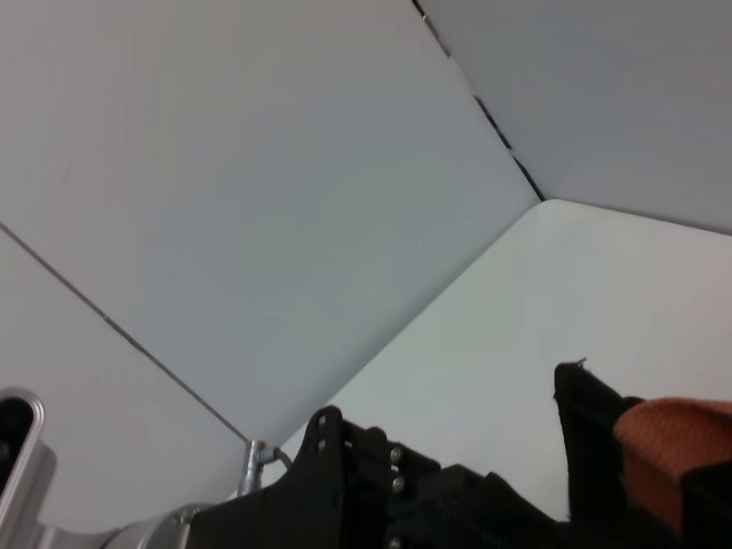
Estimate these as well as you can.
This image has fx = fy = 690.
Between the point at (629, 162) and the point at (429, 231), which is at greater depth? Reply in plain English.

It would be the point at (429, 231).

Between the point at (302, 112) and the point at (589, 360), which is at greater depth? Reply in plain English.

It would be the point at (302, 112).

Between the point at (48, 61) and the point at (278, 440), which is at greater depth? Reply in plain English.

It would be the point at (278, 440).

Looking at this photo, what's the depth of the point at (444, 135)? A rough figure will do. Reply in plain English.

Looks like 704 millimeters.

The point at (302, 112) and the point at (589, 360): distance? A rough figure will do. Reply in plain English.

337 millimeters

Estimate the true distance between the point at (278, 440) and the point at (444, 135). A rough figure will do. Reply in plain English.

Best guess: 354 millimeters.

